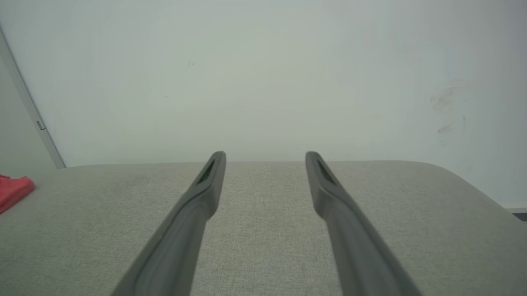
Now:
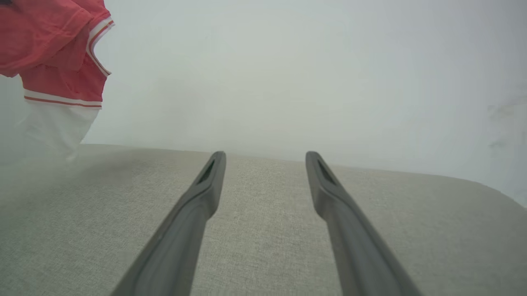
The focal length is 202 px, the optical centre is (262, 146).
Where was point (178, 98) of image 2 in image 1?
[164, 115]
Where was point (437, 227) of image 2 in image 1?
[383, 199]
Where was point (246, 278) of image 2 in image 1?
[234, 250]
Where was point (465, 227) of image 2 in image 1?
[407, 196]
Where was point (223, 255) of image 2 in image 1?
[214, 236]
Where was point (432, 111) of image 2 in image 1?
[384, 107]
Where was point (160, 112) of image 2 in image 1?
[147, 130]
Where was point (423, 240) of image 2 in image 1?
[371, 208]
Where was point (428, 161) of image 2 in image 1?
[388, 150]
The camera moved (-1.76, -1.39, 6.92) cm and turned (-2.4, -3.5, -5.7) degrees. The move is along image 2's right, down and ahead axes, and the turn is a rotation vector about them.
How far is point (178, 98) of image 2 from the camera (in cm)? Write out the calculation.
Match in image 1: (164, 115)
Lens distortion: small
Without the rotation = (164, 115) rotated by (2.4, 3.5, 5.7) degrees = (182, 98)
Disparity in x = 182 − 178 = 4 px, too small to triangulate
Depth ≈ 62.6 cm
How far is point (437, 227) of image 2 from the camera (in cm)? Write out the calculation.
Match in image 1: (383, 199)
Lens distortion: too large to triangulate
Depth ≈ 26.5 cm
